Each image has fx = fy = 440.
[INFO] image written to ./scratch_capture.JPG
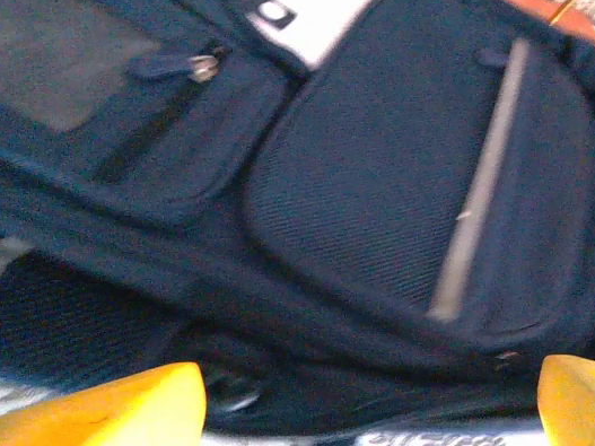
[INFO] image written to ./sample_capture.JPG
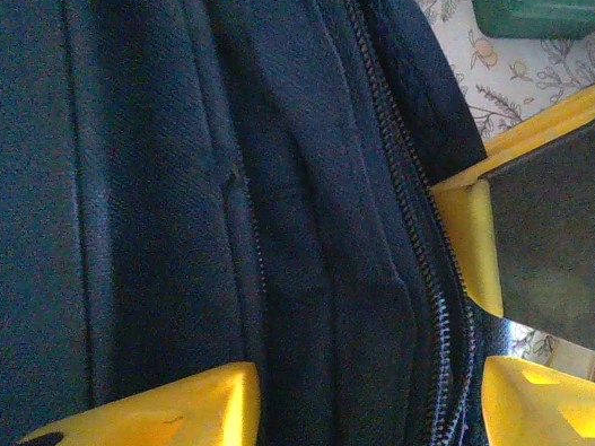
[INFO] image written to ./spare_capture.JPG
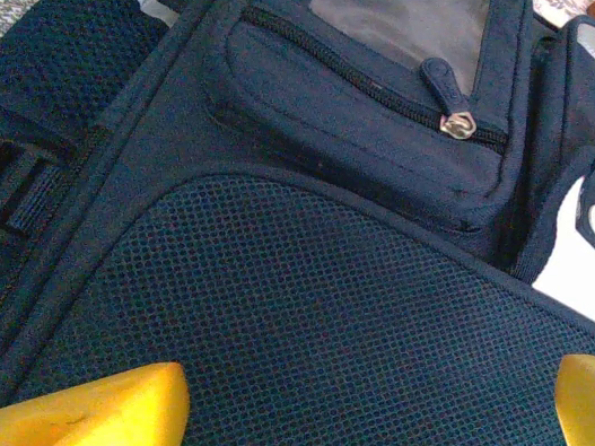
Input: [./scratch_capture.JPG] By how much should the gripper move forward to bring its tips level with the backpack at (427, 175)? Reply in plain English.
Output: The approach-axis offset between the TCP and the backpack at (427, 175) is 143 millimeters.
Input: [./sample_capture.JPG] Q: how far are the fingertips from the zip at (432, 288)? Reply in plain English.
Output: Measured at the fingertips, my distance to the zip at (432, 288) is 24 millimeters.
